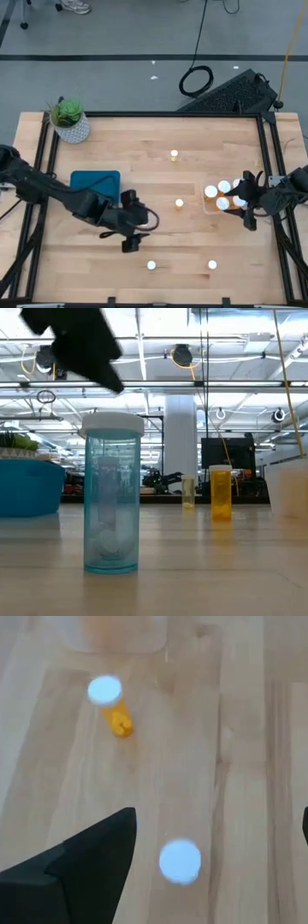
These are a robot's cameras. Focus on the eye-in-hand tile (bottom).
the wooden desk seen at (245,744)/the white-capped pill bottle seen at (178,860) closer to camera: white-capped pill bottle
